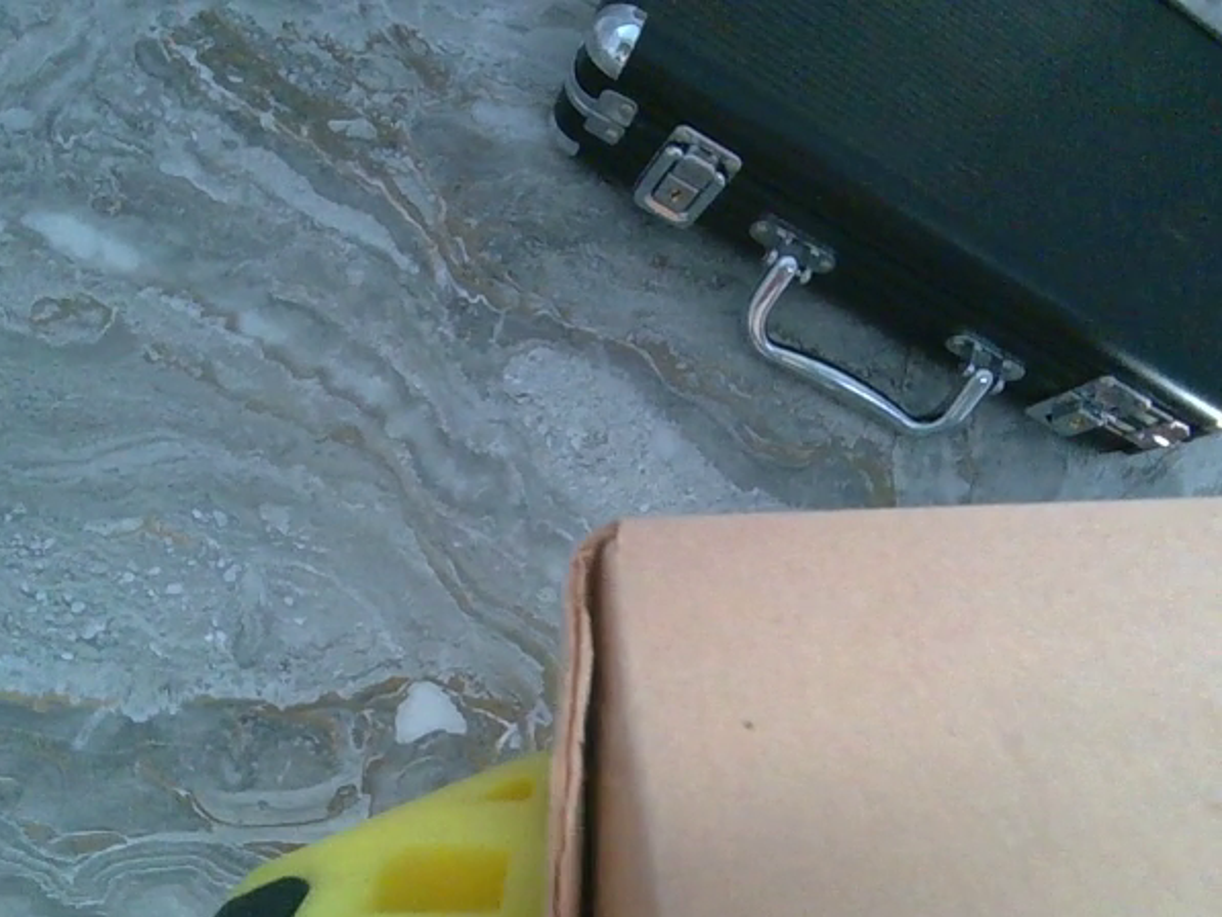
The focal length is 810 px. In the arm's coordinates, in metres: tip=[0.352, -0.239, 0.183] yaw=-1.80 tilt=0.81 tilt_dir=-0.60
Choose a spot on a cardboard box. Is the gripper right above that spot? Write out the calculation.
Cardboard box: pixel (870, 746)
Where the gripper would land: (590, 794)
Gap right in the picture ≈ 0.008 m
Gap up in the picture ≈ 0.006 m
Picture right, in the arm's axes = (cos(yaw), sin(yaw)) = (cos(-1.80), sin(-1.80)) = (-0.227, -0.974)
Picture up, in the arm's axes = (-sin(yaw), cos(yaw)) = (0.974, -0.227)
Move = gap right × picture right + gap up × picture up = 0.008 × (-0.227, -0.974) + 0.006 × (0.974, -0.227) = (0.004, -0.009) m
Target = tip + move = (0.352, -0.239) + (0.004, -0.009) = (0.356, -0.248) m
Distance to move = √(0.004² + (-0.009)²) = 0.010 m
Lined up (within 0.02 m)? 0.010 < 0.02, so yes
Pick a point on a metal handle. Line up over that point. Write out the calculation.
Metal handle: pixel (789, 265)
Where the gripper would land: (590, 794)
Gap right in the picture ≈ 0.128 m
Gap up in the picture ≈ 0.175 m
Picture right, in the arm's axes = (cos(yaw), sin(yaw)) = (cos(-1.80), sin(-1.80)) = (-0.227, -0.974)
Picture up, in the arm's axes = (-sin(yaw), cos(yaw)) = (0.974, -0.227)
Move = gap right × picture right + gap up × picture up = 0.128 × (-0.227, -0.974) + 0.175 × (0.974, -0.227) = (0.141, -0.164) m
Target = tip + move = (0.352, -0.239) + (0.141, -0.164) = (0.493, -0.403) m
Distance to move = √(0.141² + (-0.164)²) = 0.216 m
Already lined up (within 0.02 m)? 0.216 ≥ 0.02, so no
